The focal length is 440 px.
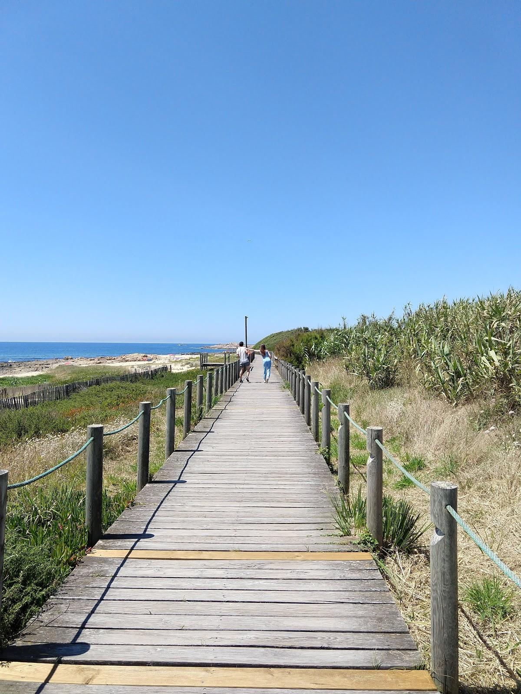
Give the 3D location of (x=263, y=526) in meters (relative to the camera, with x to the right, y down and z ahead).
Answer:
(0.04, 1.98, 4.82)

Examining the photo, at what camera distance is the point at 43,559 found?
12.0 feet

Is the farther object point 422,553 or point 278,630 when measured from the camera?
point 422,553

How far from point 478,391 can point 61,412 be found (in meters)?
13.7

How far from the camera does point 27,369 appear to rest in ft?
195

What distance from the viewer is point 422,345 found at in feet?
43.2

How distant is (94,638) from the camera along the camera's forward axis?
2.91 m

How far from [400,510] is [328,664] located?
79.8 inches

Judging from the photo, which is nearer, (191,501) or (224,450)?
(191,501)

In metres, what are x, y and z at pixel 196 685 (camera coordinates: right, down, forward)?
(-0.36, 1.95, 2.50)

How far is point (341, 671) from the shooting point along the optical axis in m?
2.63

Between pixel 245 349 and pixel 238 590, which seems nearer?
pixel 238 590

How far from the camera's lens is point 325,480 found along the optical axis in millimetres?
6395

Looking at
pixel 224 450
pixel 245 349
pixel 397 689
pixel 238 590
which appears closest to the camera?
pixel 397 689

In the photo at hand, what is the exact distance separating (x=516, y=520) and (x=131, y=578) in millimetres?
4177

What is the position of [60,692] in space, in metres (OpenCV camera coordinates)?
(-1.13, 1.95, 2.47)

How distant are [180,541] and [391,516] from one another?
2154mm

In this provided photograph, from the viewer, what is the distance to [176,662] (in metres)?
2.69

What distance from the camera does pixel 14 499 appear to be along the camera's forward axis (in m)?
6.02

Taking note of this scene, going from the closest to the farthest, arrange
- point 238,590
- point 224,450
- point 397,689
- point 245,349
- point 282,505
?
point 397,689 → point 238,590 → point 282,505 → point 224,450 → point 245,349

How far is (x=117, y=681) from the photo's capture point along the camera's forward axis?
2547 millimetres

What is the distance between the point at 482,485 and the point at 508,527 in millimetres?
1248

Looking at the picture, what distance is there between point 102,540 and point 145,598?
4.07 feet
